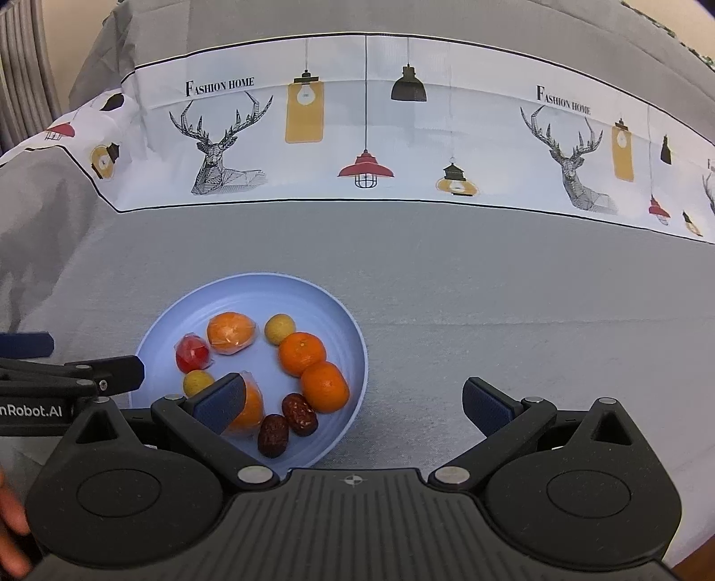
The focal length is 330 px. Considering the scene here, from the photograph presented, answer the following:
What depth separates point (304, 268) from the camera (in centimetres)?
35.3

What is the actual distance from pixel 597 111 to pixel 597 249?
0.320 metres

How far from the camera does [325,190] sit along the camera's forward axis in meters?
0.460

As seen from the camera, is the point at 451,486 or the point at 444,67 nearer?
the point at 451,486

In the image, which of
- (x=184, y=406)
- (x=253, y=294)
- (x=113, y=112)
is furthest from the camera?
(x=113, y=112)

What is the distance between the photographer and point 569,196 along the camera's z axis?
466mm

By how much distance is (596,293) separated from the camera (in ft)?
1.071

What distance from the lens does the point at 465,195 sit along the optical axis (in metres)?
0.456

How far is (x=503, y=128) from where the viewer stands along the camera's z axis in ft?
1.546

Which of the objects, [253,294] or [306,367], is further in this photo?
[253,294]

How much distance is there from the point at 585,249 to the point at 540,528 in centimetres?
46.8

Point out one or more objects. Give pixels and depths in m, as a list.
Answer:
- light blue plate (250, 286): 0.311 m

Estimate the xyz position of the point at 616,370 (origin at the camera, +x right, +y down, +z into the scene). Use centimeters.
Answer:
(26.4, 7.3, 25.6)

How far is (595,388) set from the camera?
0.804ft

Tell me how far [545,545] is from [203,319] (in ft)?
1.032

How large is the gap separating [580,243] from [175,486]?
1.665ft

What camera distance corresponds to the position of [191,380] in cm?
23.4

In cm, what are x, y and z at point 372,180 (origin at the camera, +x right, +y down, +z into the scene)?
(2.5, -17.2, 46.8)
